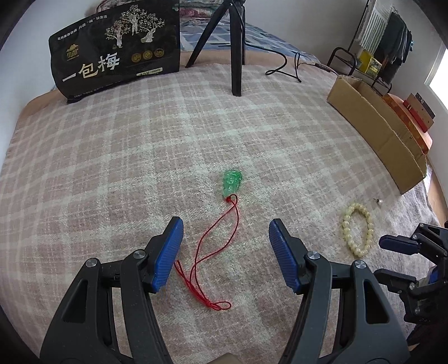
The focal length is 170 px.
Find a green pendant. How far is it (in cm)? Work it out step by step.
Position in the image: (231, 182)
Edge pixels: (222, 183), (240, 184)
Size in the image = sqrt((240 - 222)^2 + (184 - 183)^2) = 18 px
Physical size ≈ 1.7 cm
Distance = focal length * physical size / size in the image = 170 * 1.7 / 18 = 16.1 cm
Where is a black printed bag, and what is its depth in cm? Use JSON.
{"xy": [118, 53], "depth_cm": 18.4}
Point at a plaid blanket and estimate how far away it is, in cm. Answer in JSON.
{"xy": [140, 157], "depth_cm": 15.7}
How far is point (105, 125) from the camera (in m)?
0.175
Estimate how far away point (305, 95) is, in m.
0.276
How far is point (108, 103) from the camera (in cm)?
19.8
